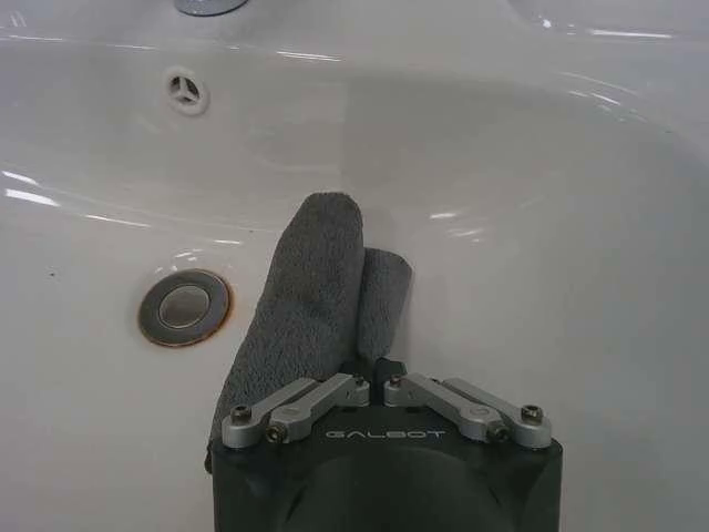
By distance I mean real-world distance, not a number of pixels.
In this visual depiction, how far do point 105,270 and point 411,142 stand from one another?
22.4cm

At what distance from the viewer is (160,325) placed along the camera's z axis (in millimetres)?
278

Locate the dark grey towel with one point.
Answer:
[310,289]

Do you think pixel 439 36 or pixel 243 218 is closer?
pixel 439 36

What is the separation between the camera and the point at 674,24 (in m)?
0.219

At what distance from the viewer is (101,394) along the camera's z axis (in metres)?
0.253

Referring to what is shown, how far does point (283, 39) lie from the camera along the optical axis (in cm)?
23.8

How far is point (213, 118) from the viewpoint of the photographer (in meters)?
0.261

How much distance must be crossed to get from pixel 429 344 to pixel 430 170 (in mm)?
101

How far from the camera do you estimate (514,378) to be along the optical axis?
233 millimetres

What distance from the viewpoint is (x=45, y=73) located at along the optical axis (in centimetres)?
26.3

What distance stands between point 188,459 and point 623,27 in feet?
1.066

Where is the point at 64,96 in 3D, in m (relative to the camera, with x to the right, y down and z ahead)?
(-0.179, -0.109, 0.270)

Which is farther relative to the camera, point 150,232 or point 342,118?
point 150,232

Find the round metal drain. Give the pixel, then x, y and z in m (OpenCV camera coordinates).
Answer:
(184,308), at (-0.107, 0.026, 0.283)

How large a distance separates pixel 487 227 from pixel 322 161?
10.7 cm

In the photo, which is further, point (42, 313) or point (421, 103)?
point (42, 313)

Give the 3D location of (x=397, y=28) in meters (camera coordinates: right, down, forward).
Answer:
(0.028, -0.136, 0.240)

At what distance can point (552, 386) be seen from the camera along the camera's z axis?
8.83 inches
